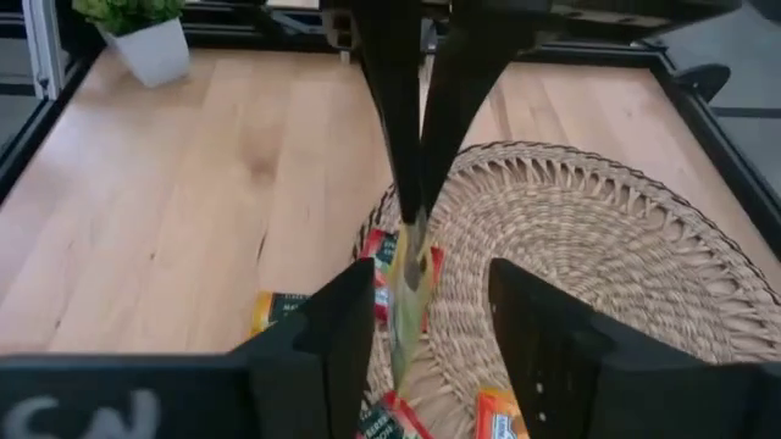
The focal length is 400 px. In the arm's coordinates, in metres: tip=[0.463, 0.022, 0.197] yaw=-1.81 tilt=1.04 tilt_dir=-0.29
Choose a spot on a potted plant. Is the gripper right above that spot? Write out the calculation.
Potted plant: at (139, 24)
Where the gripper would land: (381, 433)
Offset right in the image: about -0.246 m
Offset up in the image: about 0.335 m
Image right, in the arm's axes = (cos(yaw), sin(yaw)) = (cos(-1.81), sin(-1.81)) = (-0.237, -0.972)
Image up, in the arm's axes = (-sin(yaw), cos(yaw)) = (0.972, -0.237)
Move = offset right * image right + offset up * image up = -0.246 * (-0.237, -0.972) + 0.335 * (0.972, -0.237) = (0.384, 0.160) m
Target = tip + move = (0.463, 0.022) + (0.384, 0.160) = (0.847, 0.182) m
Distance to move = sqrt(0.384^2 + 0.160^2) = 0.416 m
Lined up (within 0.02 m)? 0.416 >= 0.02, so no
